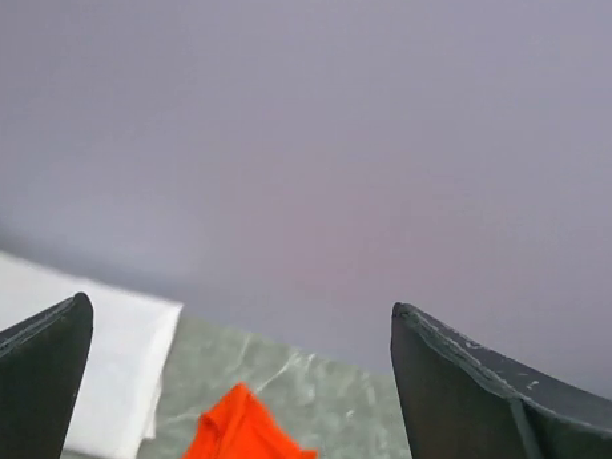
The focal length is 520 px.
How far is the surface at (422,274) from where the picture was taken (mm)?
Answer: It's roughly 693 millimetres from the lens.
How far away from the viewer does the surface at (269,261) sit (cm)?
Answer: It's about 67.8 centimetres away.
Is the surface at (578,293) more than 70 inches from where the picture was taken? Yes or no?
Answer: No
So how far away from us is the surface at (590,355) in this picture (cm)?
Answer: Roughly 79.4 centimetres.
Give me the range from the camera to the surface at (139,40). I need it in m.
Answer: 0.505 metres from the camera.
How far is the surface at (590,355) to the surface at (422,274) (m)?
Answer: Around 0.313 metres, point to point.
